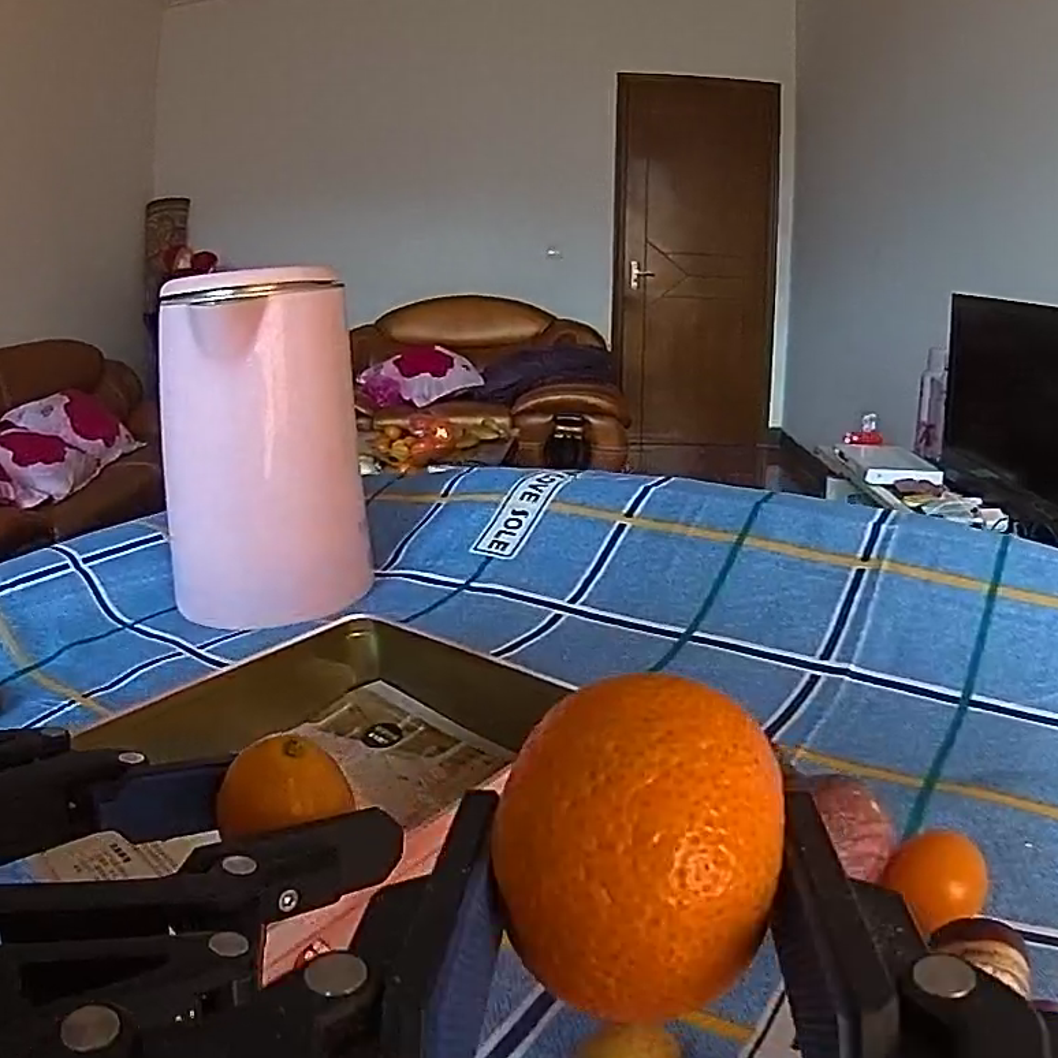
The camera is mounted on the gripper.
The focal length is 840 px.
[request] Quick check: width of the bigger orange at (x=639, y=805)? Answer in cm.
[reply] roughly 3.5 cm
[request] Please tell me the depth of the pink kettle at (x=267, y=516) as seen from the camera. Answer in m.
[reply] roughly 0.463 m
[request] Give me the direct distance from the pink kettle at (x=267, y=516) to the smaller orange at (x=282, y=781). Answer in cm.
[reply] roughly 33.4 cm
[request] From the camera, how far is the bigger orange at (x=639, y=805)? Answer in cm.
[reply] roughly 9.4 cm
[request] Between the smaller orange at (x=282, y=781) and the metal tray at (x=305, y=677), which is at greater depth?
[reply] the metal tray
